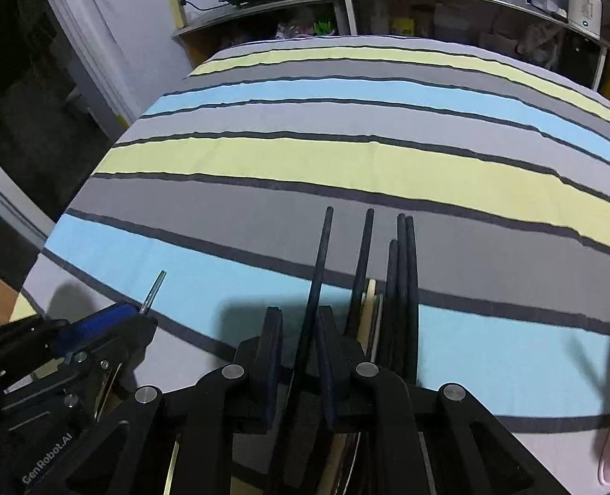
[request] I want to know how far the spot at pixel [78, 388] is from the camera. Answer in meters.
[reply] About 0.076 m
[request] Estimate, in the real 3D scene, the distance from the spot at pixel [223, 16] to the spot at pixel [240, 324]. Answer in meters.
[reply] About 1.179 m
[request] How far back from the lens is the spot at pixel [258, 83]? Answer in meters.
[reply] About 0.271 m
